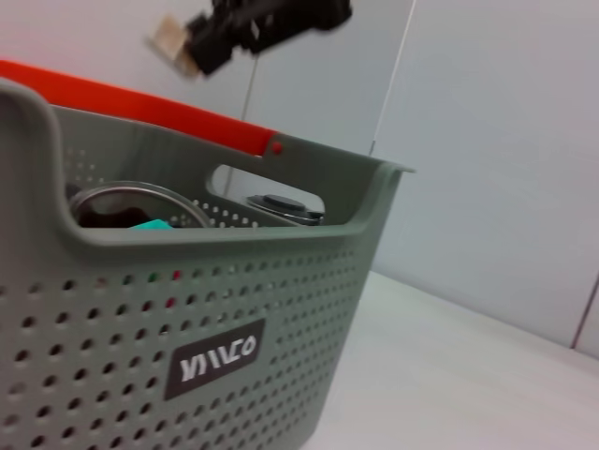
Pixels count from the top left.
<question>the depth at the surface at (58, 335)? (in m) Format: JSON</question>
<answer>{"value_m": 0.169}</answer>
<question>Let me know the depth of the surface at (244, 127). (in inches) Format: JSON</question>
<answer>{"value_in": 18.0}</answer>
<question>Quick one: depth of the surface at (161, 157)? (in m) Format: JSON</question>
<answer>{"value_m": 0.481}</answer>
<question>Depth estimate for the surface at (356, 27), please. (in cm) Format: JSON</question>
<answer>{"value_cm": 81.1}</answer>
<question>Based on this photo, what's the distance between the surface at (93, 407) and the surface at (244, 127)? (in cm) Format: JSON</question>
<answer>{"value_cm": 30.5}</answer>
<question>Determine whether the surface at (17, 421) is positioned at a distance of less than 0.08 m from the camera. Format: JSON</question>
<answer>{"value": false}</answer>
